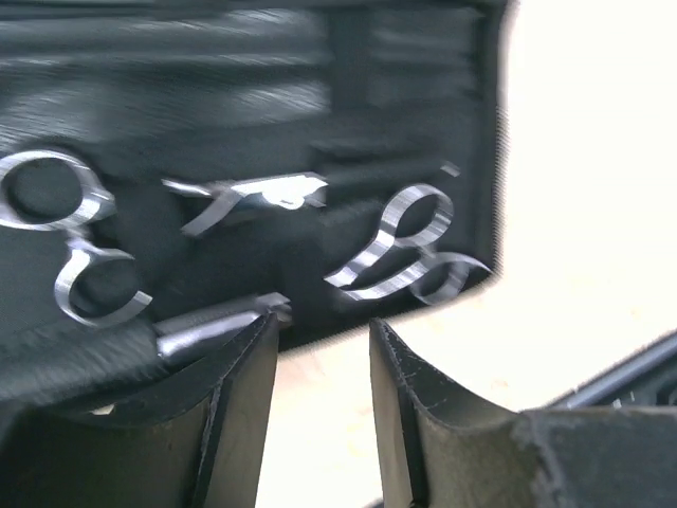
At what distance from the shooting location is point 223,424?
3.09 inches

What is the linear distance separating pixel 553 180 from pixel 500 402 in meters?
0.139

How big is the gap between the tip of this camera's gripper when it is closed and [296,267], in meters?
0.024

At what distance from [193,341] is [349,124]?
0.095 m

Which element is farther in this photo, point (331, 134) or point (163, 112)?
point (331, 134)

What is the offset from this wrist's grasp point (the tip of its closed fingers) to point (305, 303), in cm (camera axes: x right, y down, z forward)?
(-0.8, -0.6, 1.4)

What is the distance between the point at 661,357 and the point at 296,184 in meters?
0.330

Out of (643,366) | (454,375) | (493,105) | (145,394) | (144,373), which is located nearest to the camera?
(145,394)

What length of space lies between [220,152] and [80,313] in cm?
6.8

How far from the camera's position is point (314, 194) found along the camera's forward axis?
148mm

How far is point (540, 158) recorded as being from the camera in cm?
19.6

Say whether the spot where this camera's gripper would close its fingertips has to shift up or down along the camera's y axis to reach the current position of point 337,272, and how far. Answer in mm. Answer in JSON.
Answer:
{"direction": "up", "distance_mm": 18}

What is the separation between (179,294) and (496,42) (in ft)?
0.475

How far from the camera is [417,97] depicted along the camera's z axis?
0.153 m

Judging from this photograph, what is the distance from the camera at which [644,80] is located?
0.671 ft

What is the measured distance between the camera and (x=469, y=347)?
0.740 feet

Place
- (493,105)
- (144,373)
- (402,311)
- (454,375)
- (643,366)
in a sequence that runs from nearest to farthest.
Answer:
(144,373), (493,105), (402,311), (454,375), (643,366)

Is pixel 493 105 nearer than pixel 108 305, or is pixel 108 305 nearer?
pixel 108 305

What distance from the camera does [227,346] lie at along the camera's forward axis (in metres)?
0.111

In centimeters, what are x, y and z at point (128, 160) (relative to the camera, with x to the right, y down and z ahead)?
(-6.4, -2.9, 12.1)

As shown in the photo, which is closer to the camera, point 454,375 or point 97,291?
point 97,291

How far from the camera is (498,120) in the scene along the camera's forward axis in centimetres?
16.9

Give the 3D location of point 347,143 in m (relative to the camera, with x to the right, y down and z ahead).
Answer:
(0.001, -0.041, 0.149)

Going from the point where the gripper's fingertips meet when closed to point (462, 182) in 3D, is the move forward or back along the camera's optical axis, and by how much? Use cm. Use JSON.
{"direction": "forward", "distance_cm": 2.5}

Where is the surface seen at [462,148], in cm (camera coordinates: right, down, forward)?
(4.8, -4.4, 16.7)

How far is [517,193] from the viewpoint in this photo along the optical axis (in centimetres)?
19.9

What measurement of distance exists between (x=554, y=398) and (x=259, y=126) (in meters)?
0.264
